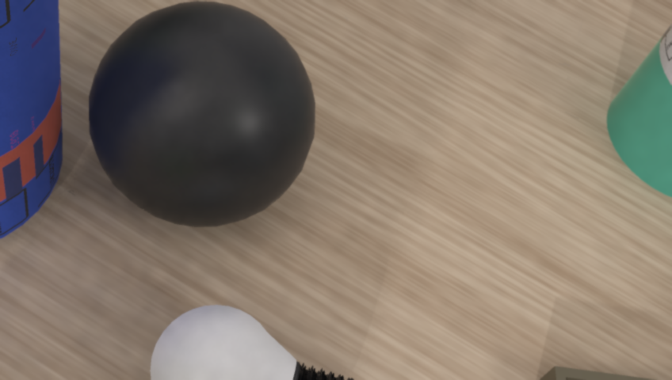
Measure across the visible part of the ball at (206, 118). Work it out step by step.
Real span ≈ 6.3 cm
Edge pixels: (121, 34), (282, 194)
Apparent span = √((282 - 121)² + (194 - 34)²) = 227 px
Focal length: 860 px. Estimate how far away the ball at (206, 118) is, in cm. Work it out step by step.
Depth = focal length · real span / apparent span = 860 · 6.3 / 227 = 23.9 cm
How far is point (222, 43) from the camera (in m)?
0.230
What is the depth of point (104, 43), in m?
0.307
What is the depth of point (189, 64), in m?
0.226
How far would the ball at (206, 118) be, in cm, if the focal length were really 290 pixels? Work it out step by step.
Depth = focal length · real span / apparent span = 290 · 6.3 / 227 = 8.0 cm
